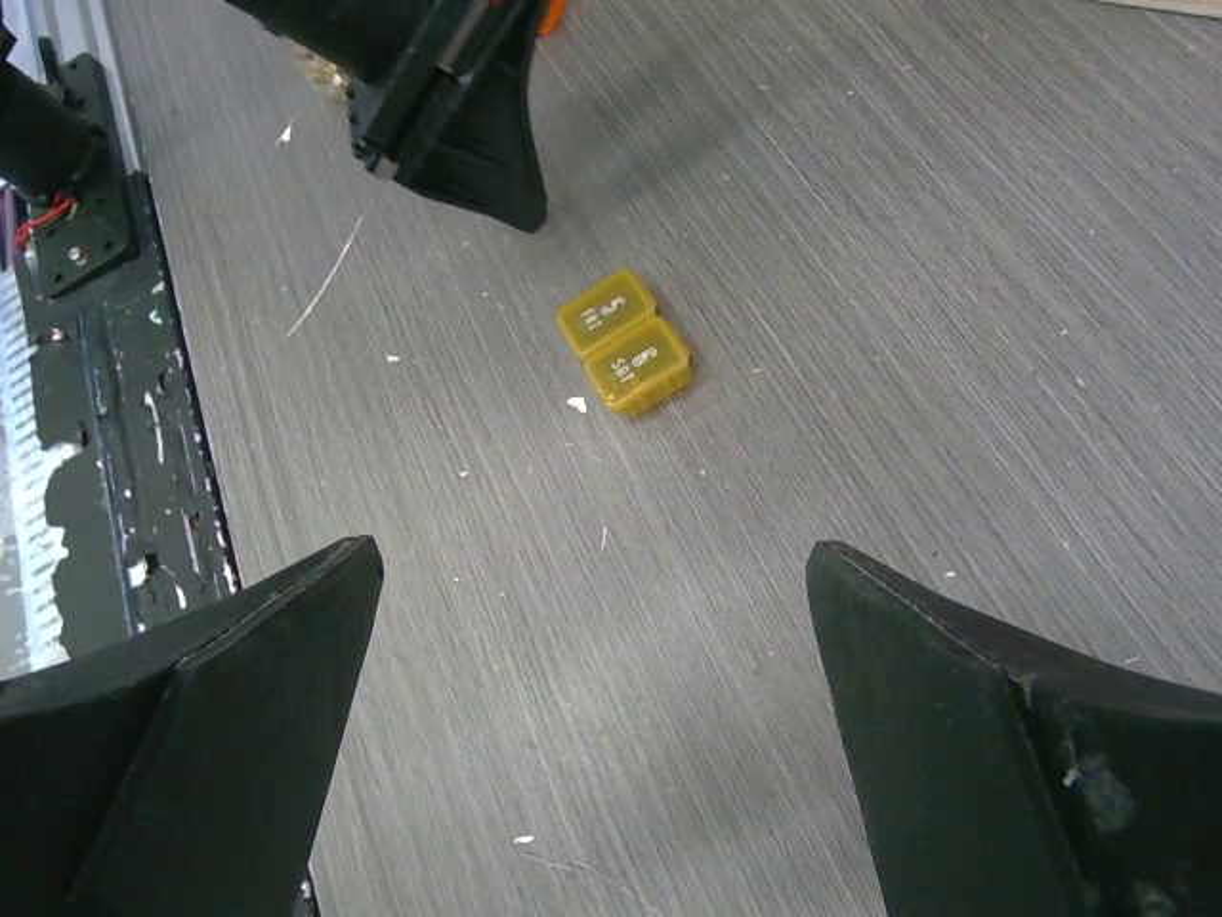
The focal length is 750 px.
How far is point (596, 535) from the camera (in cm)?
32.4
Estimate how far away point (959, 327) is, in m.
0.31
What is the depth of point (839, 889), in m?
0.26
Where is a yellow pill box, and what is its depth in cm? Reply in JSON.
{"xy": [642, 367], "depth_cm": 31.5}
